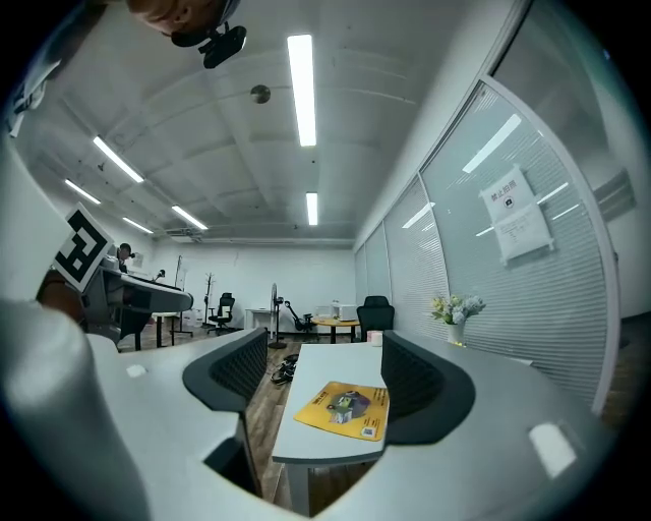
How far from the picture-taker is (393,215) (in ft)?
6.721

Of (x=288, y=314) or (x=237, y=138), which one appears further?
(x=288, y=314)

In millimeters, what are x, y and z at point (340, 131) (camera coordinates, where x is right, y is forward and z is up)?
(265, 2081, 2008)

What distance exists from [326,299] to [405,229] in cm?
304.6

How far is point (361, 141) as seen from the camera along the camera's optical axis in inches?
87.58

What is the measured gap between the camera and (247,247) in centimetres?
459.3

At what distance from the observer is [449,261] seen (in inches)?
41.35

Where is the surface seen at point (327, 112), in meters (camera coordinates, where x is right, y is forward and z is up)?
(0.047, 1.778, 2.118)

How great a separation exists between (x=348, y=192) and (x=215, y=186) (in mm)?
3286

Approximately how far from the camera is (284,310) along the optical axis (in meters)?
4.047

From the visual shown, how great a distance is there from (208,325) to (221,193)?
146.90 inches

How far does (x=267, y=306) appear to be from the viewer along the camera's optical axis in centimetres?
405.3

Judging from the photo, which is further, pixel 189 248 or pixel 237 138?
pixel 189 248

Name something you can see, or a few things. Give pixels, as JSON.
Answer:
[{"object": "mat", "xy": [344, 409]}]

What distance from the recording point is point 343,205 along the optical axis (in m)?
3.937

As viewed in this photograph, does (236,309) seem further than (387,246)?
Yes

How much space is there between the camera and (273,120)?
1.905 meters

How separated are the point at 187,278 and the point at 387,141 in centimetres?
641.5
